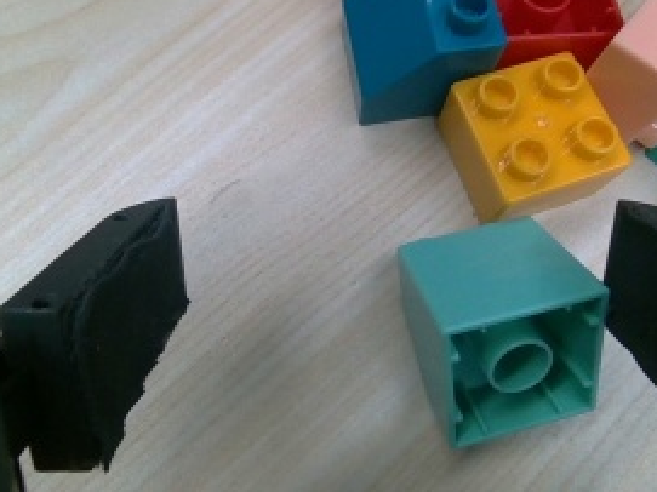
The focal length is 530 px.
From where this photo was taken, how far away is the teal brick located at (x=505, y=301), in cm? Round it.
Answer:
approximately 8 cm
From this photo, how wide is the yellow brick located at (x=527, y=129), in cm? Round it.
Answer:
approximately 4 cm
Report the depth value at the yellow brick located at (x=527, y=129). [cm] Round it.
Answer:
approximately 12 cm
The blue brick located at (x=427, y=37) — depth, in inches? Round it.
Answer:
approximately 5 in
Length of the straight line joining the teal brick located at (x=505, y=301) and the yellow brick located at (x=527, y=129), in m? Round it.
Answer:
approximately 0.05 m
